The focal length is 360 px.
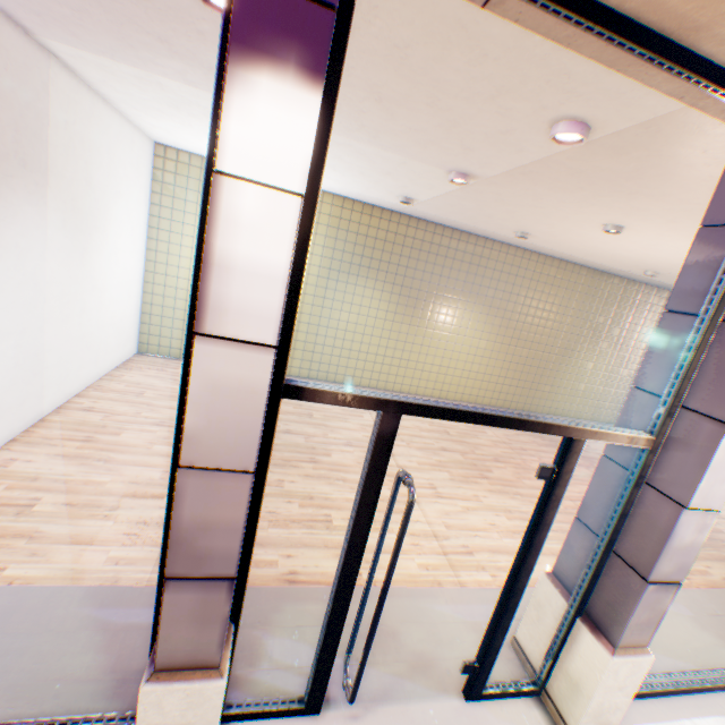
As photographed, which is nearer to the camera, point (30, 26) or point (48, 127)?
point (30, 26)

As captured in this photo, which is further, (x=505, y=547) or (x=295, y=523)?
(x=505, y=547)

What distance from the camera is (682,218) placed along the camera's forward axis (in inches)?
173

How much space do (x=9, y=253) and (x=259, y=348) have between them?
432cm

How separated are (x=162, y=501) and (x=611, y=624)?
425cm

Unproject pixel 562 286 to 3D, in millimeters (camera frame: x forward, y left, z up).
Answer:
(10000, -5516, 2109)

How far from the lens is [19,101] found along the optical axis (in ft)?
12.0

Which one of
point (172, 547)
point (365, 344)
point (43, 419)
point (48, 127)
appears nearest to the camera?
point (172, 547)

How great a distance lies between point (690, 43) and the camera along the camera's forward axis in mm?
1676

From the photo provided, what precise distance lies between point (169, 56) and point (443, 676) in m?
5.90

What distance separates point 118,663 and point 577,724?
3262mm

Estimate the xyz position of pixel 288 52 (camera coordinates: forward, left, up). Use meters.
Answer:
(1.17, 0.24, 1.00)

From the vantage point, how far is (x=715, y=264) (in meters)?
2.28

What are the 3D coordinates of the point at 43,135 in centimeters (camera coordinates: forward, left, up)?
(408, 359, 256)

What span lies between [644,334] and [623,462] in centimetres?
1086

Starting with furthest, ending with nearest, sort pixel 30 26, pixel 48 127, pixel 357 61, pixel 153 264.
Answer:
pixel 153 264 → pixel 48 127 → pixel 30 26 → pixel 357 61

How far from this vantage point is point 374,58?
264 centimetres

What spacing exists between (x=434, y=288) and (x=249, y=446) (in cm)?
838

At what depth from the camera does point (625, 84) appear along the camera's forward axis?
2.28 meters

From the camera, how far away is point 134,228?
6910mm

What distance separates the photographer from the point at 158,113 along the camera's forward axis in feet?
17.1

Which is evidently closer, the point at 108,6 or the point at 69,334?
the point at 108,6

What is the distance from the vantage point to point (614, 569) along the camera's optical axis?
2568mm
